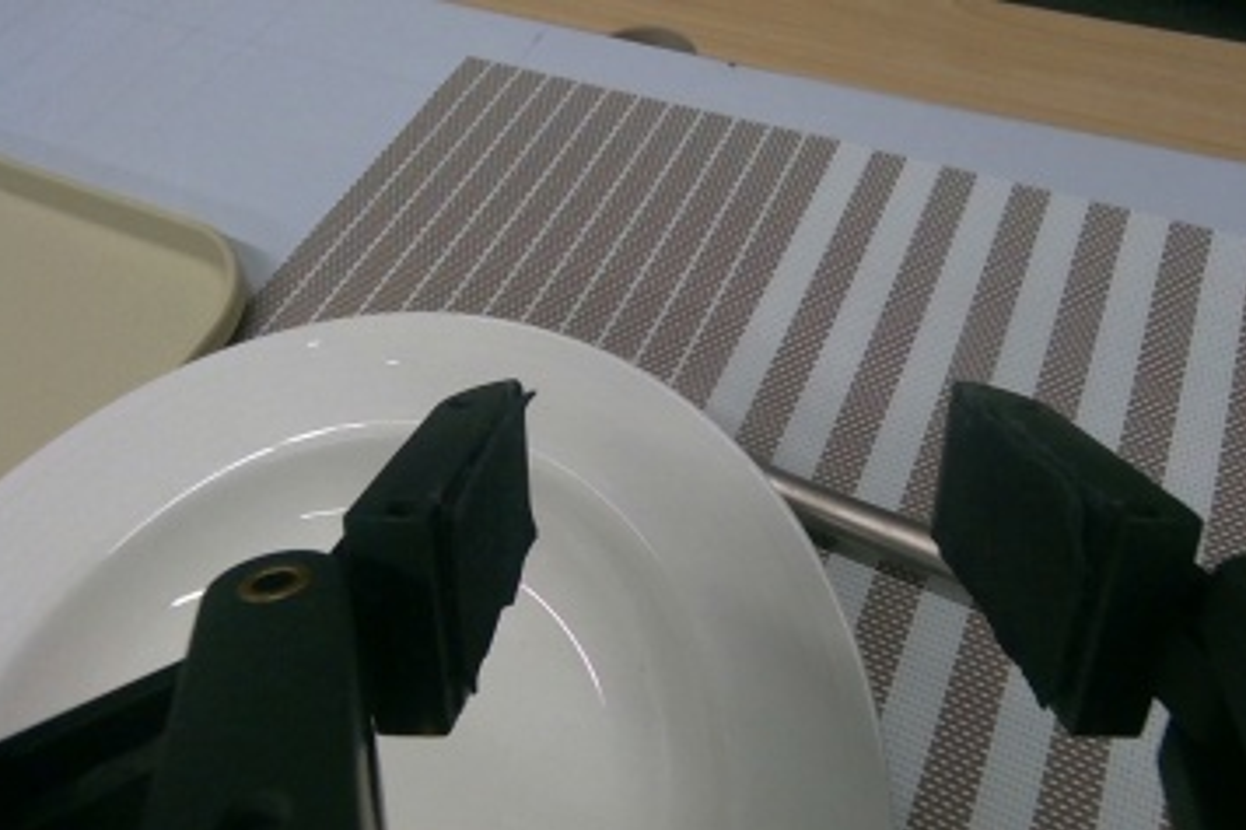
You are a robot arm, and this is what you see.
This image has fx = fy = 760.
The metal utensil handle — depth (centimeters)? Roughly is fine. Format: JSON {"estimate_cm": 18}
